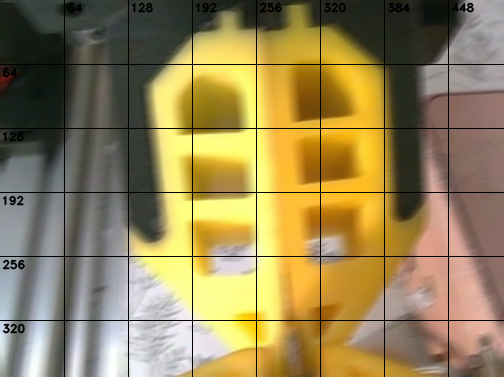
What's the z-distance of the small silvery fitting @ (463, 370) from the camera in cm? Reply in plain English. 20 centimetres, roughly.
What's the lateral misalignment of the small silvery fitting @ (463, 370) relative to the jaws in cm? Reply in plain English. Approximately 6 centimetres to the right.
